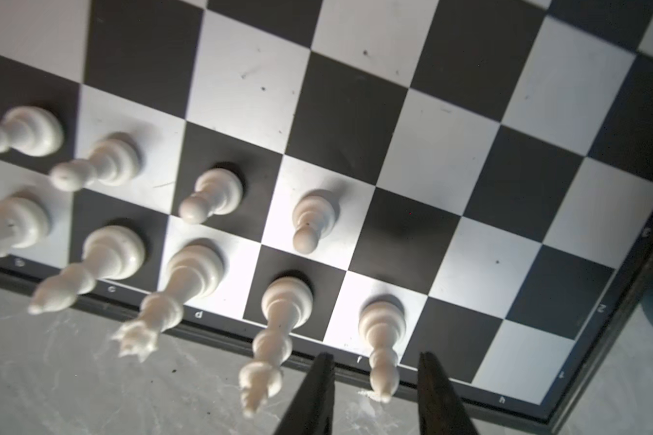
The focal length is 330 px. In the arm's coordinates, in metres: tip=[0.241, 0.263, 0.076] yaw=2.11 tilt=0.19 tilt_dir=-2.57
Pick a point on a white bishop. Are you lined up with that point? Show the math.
White bishop: at (381, 324)
Spot straight below the gripper: (372, 284)
Offset right in the image ≈ 0.004 m
Offset up in the image ≈ -0.011 m
Image right, in the arm's axes = (cos(yaw), sin(yaw)) = (cos(2.11), sin(2.11)) = (-0.513, 0.858)
Image up, in the arm's axes = (-sin(yaw), cos(yaw)) = (-0.858, -0.513)
Move = offset right · image right + offset up · image up = 0.004 · (-0.513, 0.858) + (-0.011) · (-0.858, -0.513) = (0.007, 0.009) m
Target = tip + move = (0.241, 0.263) + (0.007, 0.009) = (0.248, 0.272) m
Distance to move = √(0.007² + 0.009²) = 0.011 m
Lined up (within 0.02 m)? 0.011 < 0.02, so yes
